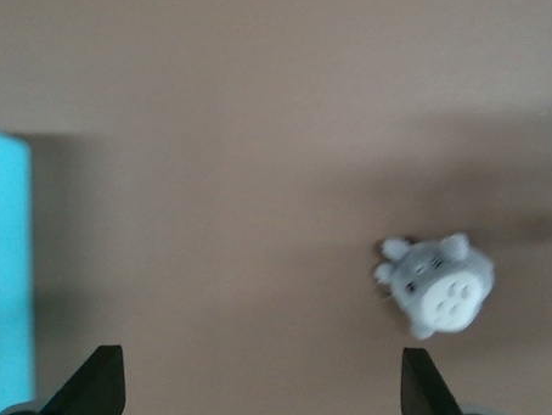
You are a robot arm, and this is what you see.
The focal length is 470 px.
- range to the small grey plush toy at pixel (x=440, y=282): 422 millimeters
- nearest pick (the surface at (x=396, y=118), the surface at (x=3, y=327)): the surface at (x=3, y=327)
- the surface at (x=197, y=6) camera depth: 443 millimeters
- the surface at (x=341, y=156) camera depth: 475 millimeters
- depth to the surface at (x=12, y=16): 423 millimeters
